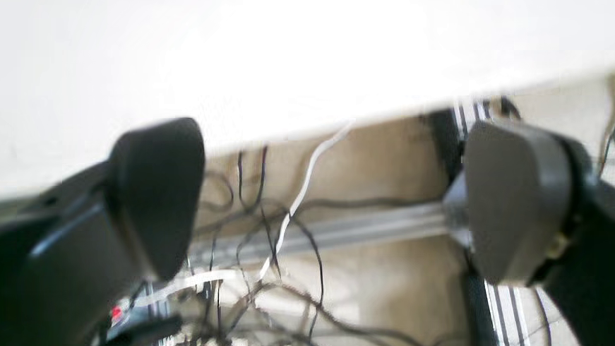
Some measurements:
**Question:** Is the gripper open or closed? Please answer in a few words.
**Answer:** The gripper is open.

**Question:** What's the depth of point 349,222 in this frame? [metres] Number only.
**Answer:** 0.850

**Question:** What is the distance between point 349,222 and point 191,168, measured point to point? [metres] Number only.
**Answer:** 0.769

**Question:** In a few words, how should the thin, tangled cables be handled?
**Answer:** Gently, without pulling or snagging.

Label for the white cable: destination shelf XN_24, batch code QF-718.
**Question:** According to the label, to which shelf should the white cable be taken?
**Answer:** The white cable should be taken to shelf XN_24.

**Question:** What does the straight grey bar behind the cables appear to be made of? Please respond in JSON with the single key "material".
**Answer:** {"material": "metal"}

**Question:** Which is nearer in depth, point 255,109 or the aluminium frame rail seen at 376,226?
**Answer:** point 255,109

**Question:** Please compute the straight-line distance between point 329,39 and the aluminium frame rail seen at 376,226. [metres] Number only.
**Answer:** 0.694

